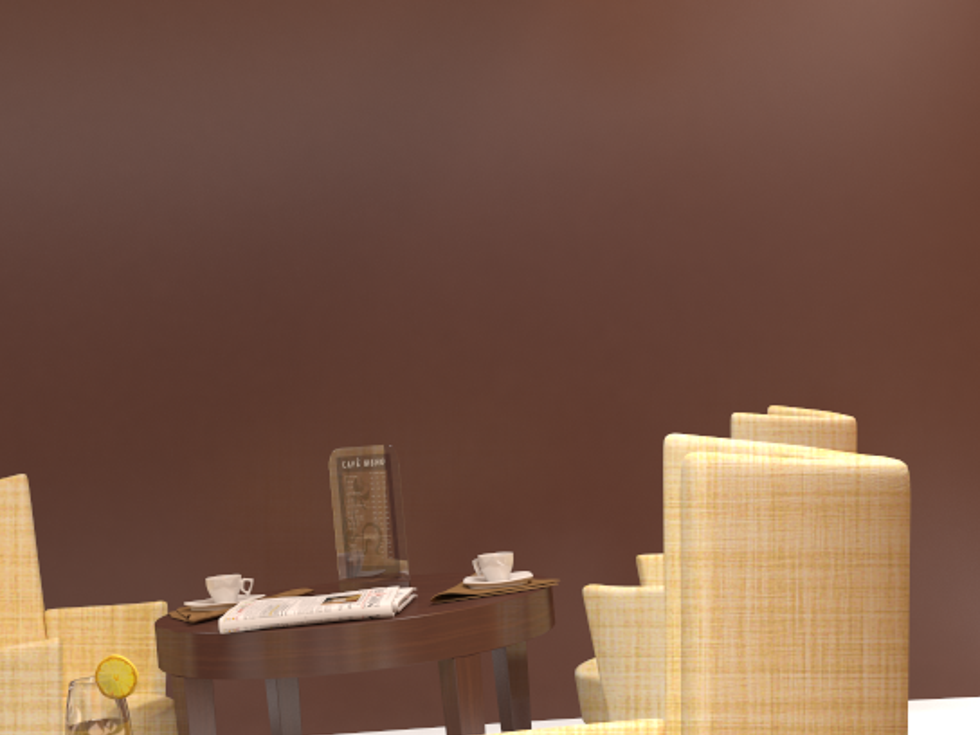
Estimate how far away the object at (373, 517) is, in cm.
357.4
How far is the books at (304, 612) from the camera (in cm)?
328.4
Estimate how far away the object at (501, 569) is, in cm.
349.7
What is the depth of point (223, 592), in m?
3.529
